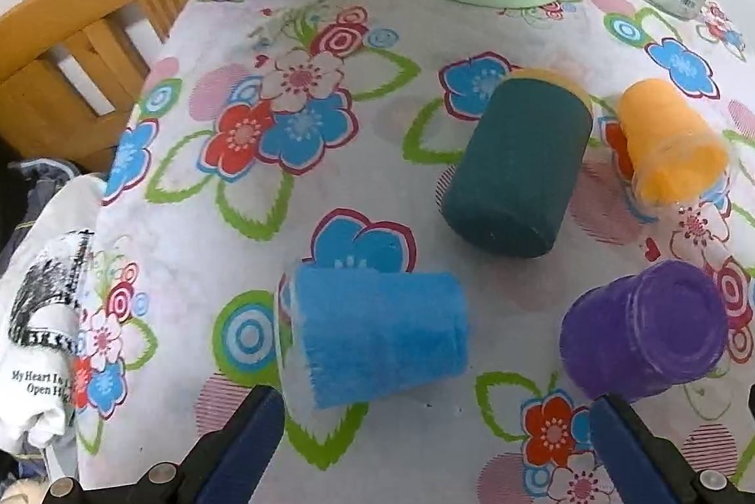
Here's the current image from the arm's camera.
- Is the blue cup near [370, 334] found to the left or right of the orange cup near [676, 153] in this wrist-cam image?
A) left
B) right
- A) left
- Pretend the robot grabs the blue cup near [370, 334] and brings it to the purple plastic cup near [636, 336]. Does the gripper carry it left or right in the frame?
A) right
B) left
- A) right
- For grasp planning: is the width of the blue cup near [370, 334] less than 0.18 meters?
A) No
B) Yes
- B) Yes
